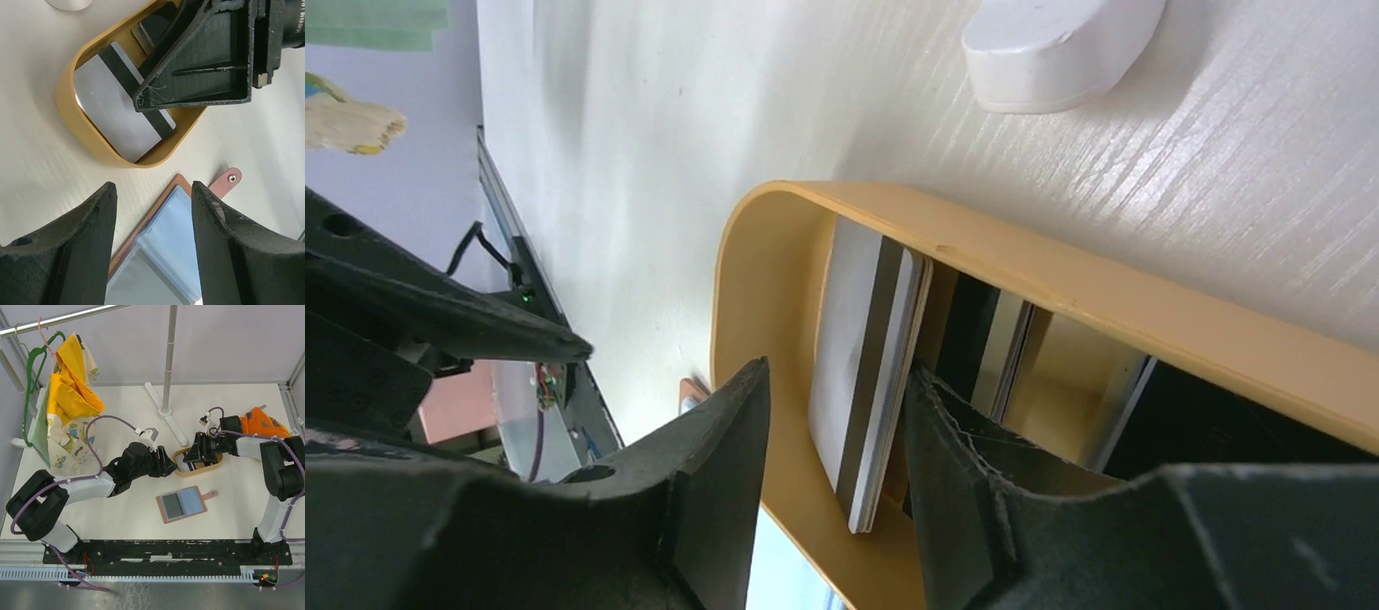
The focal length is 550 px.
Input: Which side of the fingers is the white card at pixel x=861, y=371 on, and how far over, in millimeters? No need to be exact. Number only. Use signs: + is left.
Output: -8
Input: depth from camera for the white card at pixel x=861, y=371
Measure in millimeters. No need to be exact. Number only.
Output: 149
